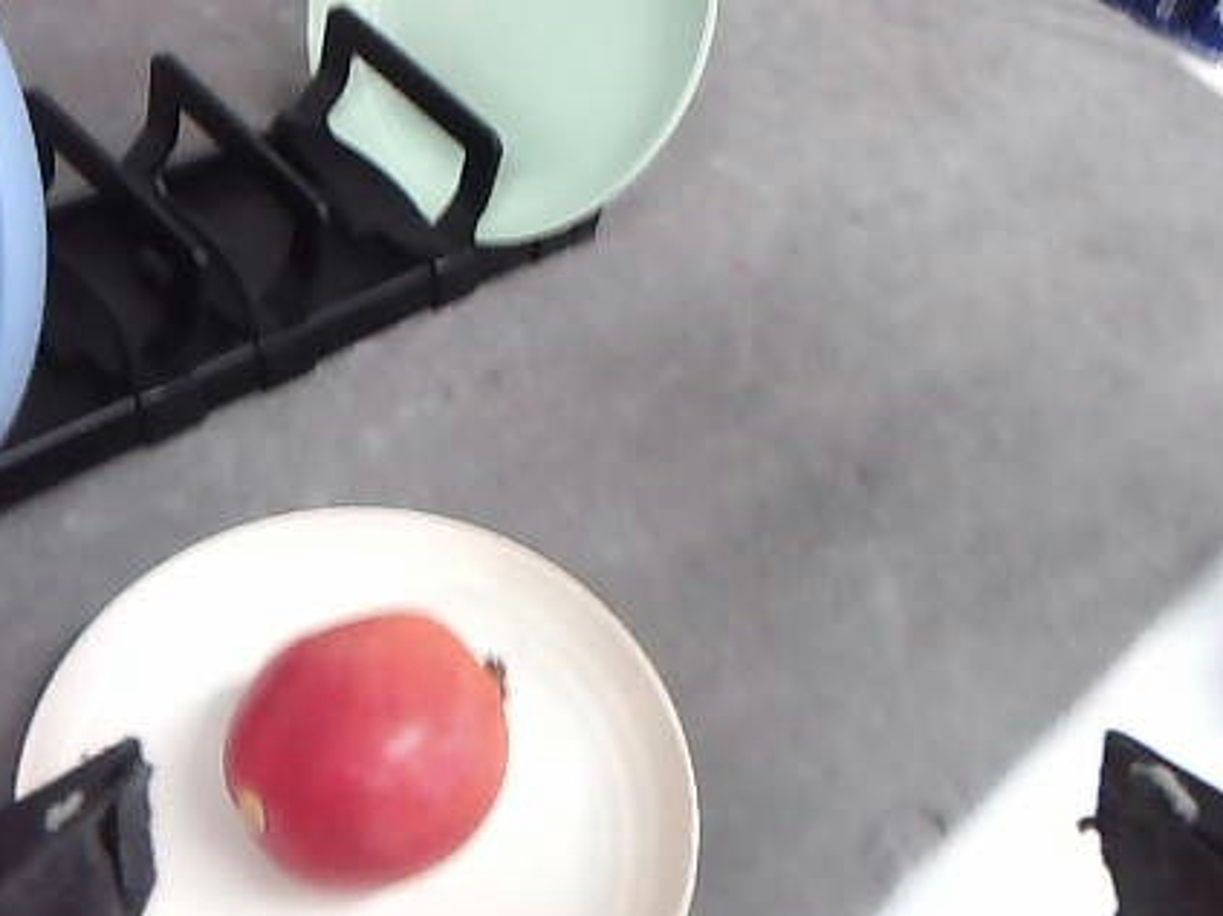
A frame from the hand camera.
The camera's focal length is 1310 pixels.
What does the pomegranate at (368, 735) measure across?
Roughly 3.3 in.
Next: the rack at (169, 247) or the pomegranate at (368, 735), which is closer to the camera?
The pomegranate, it seems.
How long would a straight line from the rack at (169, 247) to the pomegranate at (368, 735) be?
It's about 7.8 in.
